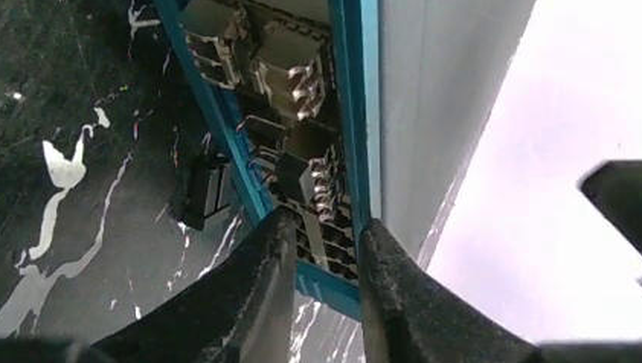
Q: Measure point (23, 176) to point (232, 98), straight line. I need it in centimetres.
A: about 4.6 centimetres
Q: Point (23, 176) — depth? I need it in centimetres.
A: about 10.3 centimetres
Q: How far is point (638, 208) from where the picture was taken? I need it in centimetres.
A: about 19.9 centimetres
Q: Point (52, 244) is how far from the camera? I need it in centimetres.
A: about 11.7 centimetres
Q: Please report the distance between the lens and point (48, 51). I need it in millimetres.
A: about 97 millimetres
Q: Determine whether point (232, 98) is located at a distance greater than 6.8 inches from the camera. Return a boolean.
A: false
